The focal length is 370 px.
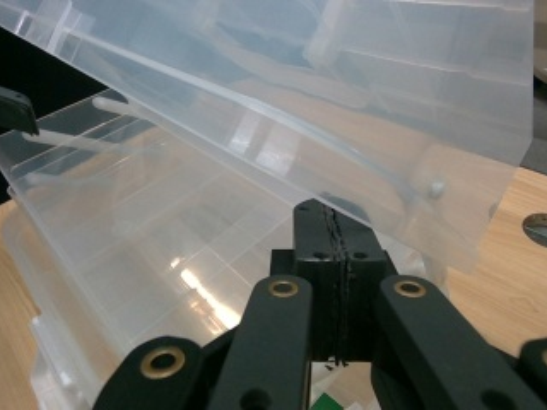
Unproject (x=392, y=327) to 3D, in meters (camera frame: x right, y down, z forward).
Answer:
(0.021, 0.021, 0.063)

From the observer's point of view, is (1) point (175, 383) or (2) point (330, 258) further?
(2) point (330, 258)

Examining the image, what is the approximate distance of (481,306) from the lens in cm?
30.6

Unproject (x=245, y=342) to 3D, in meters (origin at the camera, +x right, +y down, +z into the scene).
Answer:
(-0.004, 0.021, 0.056)

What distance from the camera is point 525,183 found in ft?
1.33

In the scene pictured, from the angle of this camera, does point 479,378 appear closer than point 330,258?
Yes

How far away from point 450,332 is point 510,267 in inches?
13.13

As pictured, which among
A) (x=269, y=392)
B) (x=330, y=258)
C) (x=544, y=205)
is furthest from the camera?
(x=544, y=205)

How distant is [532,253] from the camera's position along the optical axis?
0.34 m

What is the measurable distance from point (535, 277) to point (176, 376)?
1.200 ft

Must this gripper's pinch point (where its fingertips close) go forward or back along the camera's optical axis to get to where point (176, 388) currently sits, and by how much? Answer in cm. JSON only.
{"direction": "back", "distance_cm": 6.2}

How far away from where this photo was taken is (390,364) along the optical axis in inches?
2.60

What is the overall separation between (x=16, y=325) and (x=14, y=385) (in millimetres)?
66

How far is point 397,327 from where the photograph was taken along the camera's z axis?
61 mm

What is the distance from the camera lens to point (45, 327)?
240 mm

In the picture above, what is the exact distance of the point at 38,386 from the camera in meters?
0.26

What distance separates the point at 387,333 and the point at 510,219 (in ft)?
1.24

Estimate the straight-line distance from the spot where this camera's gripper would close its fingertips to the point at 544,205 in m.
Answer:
0.38

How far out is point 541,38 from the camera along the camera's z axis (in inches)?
43.66

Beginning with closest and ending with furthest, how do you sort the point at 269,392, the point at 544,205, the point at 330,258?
the point at 269,392
the point at 330,258
the point at 544,205

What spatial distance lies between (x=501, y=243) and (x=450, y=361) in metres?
0.36

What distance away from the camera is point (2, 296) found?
397 millimetres

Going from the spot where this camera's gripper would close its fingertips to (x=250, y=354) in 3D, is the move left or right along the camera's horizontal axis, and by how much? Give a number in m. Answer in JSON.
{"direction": "left", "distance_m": 0.018}

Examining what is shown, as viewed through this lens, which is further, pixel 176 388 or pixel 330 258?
pixel 330 258

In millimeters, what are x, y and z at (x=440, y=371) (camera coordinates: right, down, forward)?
(23, 23, 50)

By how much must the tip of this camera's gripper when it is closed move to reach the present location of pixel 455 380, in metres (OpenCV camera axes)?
(0.009, 0.017, -0.063)
